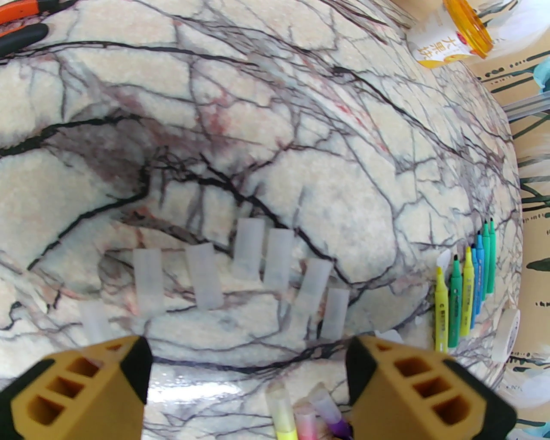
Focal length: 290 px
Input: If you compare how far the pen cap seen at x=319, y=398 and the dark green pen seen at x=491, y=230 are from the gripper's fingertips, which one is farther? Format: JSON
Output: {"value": "dark green pen"}
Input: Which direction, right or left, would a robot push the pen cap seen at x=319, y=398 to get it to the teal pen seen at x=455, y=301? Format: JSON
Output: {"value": "right"}
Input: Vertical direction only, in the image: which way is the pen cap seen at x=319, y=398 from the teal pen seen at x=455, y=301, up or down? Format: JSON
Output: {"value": "down"}
